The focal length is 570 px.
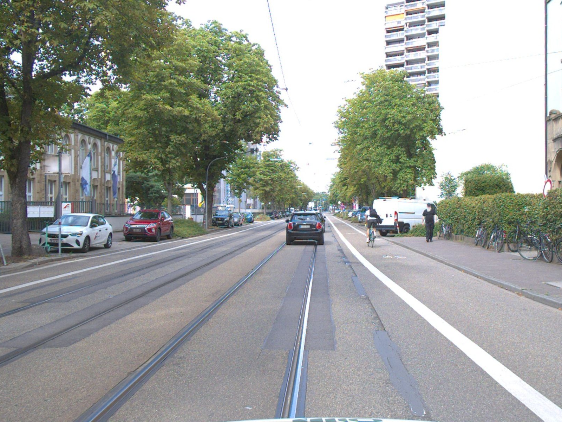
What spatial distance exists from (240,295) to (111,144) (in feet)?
154

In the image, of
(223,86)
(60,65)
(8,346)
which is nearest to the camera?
(8,346)

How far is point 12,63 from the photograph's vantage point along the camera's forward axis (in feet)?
55.5

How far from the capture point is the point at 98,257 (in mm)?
20501

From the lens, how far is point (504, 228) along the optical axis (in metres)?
19.4

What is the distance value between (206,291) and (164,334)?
12.3 feet

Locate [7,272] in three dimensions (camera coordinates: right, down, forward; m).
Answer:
(-7.56, 1.61, 16.10)

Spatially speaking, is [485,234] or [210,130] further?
[210,130]

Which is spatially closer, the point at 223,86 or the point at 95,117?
the point at 223,86

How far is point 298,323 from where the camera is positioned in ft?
25.6

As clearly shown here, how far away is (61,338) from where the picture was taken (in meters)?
7.09

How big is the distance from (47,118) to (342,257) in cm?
1086

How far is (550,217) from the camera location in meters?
15.5

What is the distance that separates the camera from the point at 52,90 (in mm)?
18510

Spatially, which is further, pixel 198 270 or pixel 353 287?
pixel 198 270

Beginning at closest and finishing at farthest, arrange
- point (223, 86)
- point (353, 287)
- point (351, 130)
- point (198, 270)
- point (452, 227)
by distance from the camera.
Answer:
1. point (353, 287)
2. point (198, 270)
3. point (452, 227)
4. point (223, 86)
5. point (351, 130)

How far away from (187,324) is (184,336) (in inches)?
25.5

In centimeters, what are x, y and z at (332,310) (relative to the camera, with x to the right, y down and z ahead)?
(79, 146, 872)

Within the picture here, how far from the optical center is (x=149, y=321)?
8110 millimetres

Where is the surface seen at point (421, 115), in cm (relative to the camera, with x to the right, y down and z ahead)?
(1076, -696, 4293)

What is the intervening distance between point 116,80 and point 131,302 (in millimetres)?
15034

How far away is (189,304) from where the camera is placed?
9531 mm

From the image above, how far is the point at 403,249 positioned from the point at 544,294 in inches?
518
